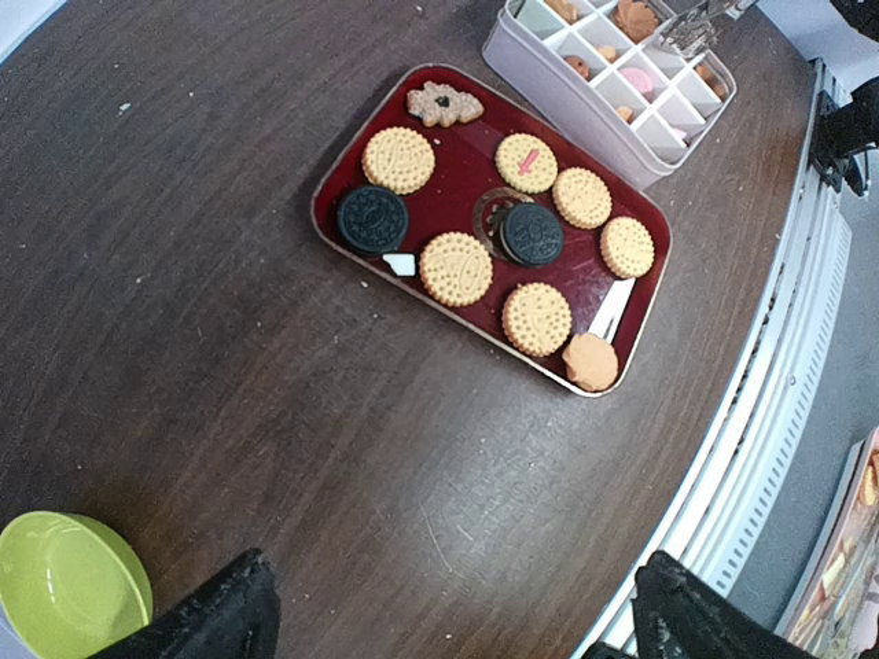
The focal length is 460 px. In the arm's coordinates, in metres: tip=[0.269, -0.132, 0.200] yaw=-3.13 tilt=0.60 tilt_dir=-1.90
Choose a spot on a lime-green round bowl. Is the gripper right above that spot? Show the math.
Lime-green round bowl: pixel (72, 555)
Where the gripper would land: (386, 469)
Offset right in the image ~ -0.216 m
Offset up in the image ~ -0.071 m
Image right, in the arm's axes = (cos(yaw), sin(yaw)) = (cos(-3.13), sin(-3.13)) = (-1.000, -0.012)
Image up, in the arm's axes = (-sin(yaw), cos(yaw)) = (0.012, -1.000)
Move = offset right * image right + offset up * image up = -0.216 * (-1.000, -0.012) + (-0.071) * (0.012, -1.000) = (0.215, 0.074) m
Goal = tip + move = (0.269, -0.132) + (0.215, 0.074) = (0.484, -0.058) m
Distance to move = sqrt(0.215**2 + 0.074**2) = 0.227 m
Lined up (within 0.02 m)? 0.227 >= 0.02, so no
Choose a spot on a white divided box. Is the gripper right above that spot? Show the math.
White divided box: pixel (529, 44)
Where the gripper would land: (386, 469)
Offset right in the image ~ 0.085 m
Offset up in the image ~ 0.296 m
Image right, in the arm's axes = (cos(yaw), sin(yaw)) = (cos(-3.13), sin(-3.13)) = (-1.000, -0.012)
Image up, in the arm's axes = (-sin(yaw), cos(yaw)) = (0.012, -1.000)
Move = offset right * image right + offset up * image up = 0.085 * (-1.000, -0.012) + 0.296 * (0.012, -1.000) = (-0.081, -0.297) m
Goal = tip + move = (0.269, -0.132) + (-0.081, -0.297) = (0.188, -0.429) m
Distance to move = sqrt((-0.081)**2 + (-0.297)**2) = 0.308 m
Lined up (within 0.02 m)? 0.308 >= 0.02, so no
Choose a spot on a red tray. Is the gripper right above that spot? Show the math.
Red tray: pixel (444, 205)
Where the gripper would land: (386, 469)
Offset right in the image ~ 0.033 m
Offset up in the image ~ 0.174 m
Image right, in the arm's axes = (cos(yaw), sin(yaw)) = (cos(-3.13), sin(-3.13)) = (-1.000, -0.012)
Image up, in the arm's axes = (-sin(yaw), cos(yaw)) = (0.012, -1.000)
Move = offset right * image right + offset up * image up = 0.033 * (-1.000, -0.012) + 0.174 * (0.012, -1.000) = (-0.031, -0.174) m
Goal = tip + move = (0.269, -0.132) + (-0.031, -0.174) = (0.238, -0.306) m
Distance to move = sqrt((-0.031)**2 + (-0.174)**2) = 0.177 m
Lined up (within 0.02 m)? 0.177 >= 0.02, so no
